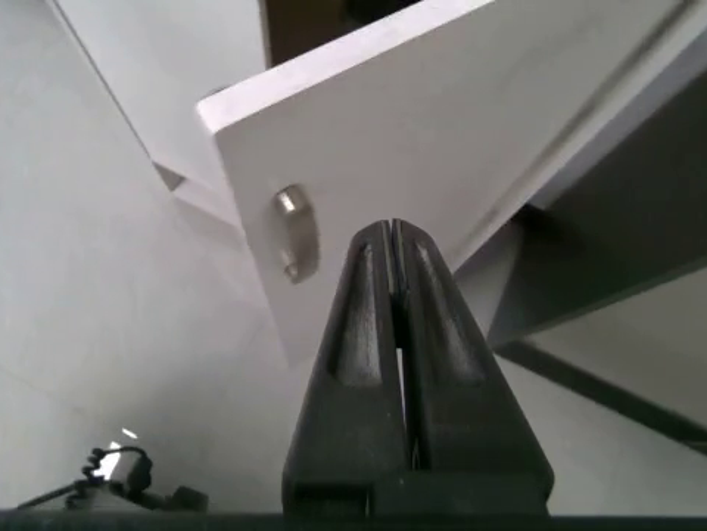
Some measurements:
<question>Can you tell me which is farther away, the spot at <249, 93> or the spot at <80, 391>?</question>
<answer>spot at <80, 391></answer>
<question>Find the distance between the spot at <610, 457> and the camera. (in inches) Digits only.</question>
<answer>37.6</answer>
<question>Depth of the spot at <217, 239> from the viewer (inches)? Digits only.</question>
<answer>40.1</answer>
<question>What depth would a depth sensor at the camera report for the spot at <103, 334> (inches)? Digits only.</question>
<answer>37.8</answer>
